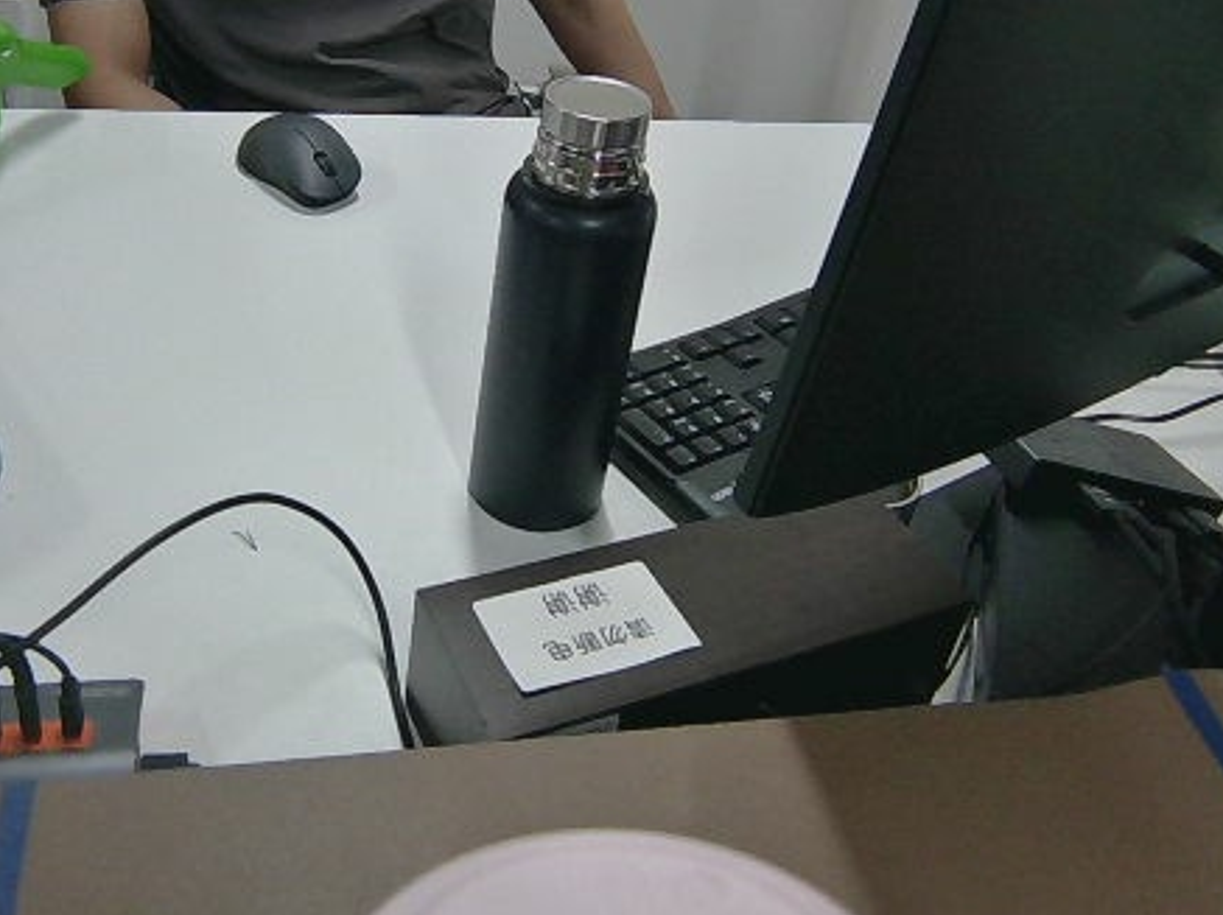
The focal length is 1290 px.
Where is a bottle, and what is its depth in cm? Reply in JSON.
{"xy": [577, 225], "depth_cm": 56.1}
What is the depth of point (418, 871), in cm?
37.8
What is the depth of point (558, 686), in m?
0.488
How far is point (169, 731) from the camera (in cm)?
53.6
